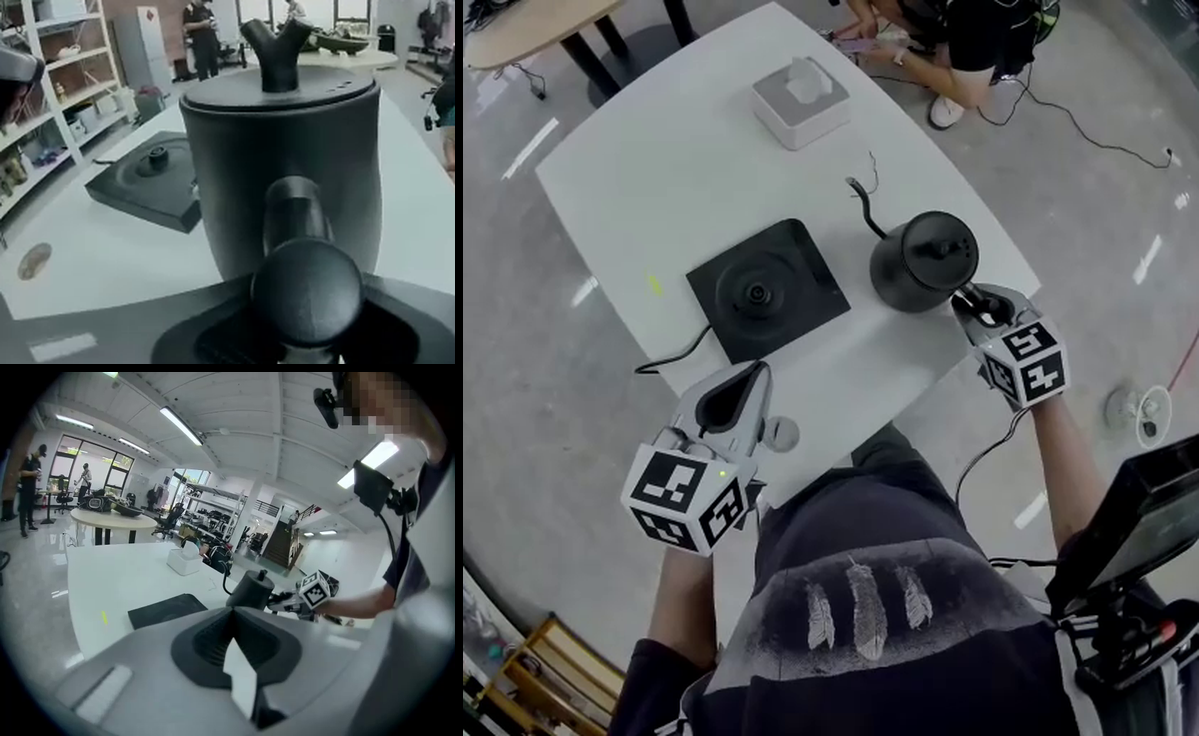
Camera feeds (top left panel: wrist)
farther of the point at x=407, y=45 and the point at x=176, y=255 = the point at x=407, y=45
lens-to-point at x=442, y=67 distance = 167 cm
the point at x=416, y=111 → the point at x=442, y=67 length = 69 cm
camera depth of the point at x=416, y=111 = 191 cm
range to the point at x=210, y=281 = 20 cm
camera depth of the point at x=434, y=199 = 19 cm
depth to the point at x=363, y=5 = 366 cm
